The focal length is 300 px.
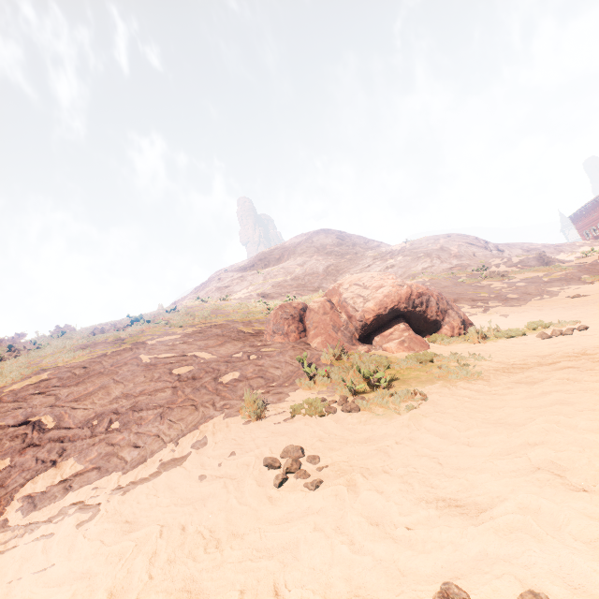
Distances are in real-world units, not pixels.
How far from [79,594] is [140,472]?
5.44ft

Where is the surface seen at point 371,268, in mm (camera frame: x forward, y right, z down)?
(28250, 6754, -2957)

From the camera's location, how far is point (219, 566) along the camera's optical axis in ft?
7.33

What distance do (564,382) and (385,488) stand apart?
2828mm

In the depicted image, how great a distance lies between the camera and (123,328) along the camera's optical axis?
36.1ft

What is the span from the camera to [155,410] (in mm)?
5371

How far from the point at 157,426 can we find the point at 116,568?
2626 millimetres

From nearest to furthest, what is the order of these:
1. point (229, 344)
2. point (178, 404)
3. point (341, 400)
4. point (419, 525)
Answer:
point (419, 525) → point (341, 400) → point (178, 404) → point (229, 344)

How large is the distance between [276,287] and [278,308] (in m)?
19.5

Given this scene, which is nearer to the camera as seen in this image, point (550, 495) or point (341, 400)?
point (550, 495)

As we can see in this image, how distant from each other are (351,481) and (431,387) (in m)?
2.49

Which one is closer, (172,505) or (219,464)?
(172,505)

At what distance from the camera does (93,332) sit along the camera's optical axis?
35.3 feet

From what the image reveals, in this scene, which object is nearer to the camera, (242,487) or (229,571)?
(229,571)

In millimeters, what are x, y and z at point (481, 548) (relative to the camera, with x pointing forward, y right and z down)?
(1673, 1017, 1393)

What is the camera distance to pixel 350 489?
2.72 metres

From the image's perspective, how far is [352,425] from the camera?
13.2 feet

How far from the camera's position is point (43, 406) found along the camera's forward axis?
5.54 m

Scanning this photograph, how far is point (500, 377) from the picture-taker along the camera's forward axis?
177 inches

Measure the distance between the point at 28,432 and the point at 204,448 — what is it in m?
3.14

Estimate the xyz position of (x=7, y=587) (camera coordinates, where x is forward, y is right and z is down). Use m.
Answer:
(2.61, -2.54, 2.51)

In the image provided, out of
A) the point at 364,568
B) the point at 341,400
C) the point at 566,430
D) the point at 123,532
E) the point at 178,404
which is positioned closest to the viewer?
the point at 364,568

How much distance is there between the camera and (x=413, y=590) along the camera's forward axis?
155 cm
